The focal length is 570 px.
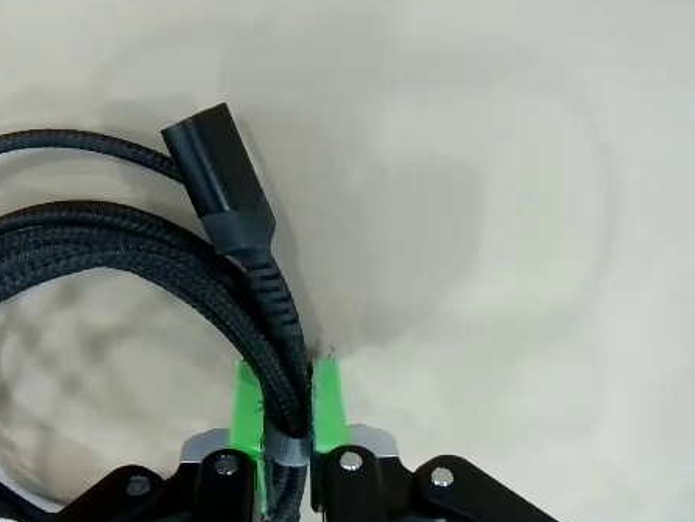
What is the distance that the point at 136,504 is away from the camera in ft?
0.302

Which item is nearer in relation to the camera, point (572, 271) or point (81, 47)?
point (81, 47)

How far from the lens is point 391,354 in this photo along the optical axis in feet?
0.515

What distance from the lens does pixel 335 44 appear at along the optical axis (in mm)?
123

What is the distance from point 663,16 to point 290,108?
0.363 feet

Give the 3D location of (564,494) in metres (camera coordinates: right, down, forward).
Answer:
(0.087, 0.091, 0.198)

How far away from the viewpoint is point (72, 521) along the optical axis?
0.280ft

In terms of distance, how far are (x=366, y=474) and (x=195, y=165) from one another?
70mm

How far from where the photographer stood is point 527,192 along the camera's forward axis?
0.146 m

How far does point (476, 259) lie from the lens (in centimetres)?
15.1

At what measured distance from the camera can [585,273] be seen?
16.0 cm

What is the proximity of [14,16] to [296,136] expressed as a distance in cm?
7.4

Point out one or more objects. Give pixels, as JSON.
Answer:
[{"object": "cable", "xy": [27, 236]}]

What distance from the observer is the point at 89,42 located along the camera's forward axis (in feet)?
0.368

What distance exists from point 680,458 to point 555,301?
123 mm

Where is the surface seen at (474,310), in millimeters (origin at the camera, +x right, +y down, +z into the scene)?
(36, 14, 157)

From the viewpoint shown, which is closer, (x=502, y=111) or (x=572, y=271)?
(x=502, y=111)

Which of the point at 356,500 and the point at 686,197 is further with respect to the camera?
the point at 686,197
